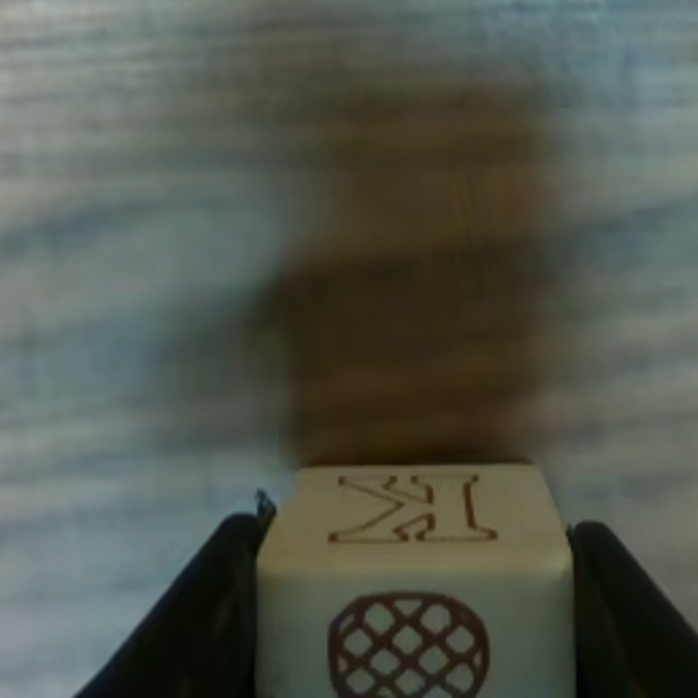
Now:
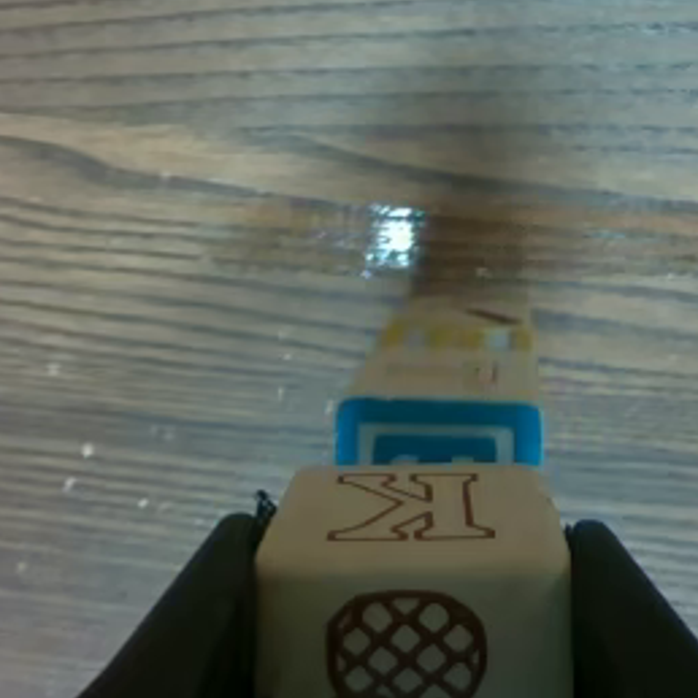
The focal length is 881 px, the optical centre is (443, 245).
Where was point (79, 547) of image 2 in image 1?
out of view
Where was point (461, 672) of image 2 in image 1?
moved
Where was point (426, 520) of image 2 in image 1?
on the gripper
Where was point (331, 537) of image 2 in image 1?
on the gripper
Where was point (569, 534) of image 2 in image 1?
on the gripper
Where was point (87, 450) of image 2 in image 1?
out of view
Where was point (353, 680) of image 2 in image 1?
moved
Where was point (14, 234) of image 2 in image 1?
out of view
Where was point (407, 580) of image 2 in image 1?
moved
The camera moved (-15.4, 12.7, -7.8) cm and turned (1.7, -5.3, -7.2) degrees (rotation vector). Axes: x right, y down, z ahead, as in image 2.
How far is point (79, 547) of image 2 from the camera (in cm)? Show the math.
Match in image 1: out of view, so can't triangulate
Estimated depth ≈ 23.1 cm
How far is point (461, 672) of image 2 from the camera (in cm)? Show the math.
Match in image 1: it moved, so can't triangulate
Estimated depth ≈ 7.8 cm
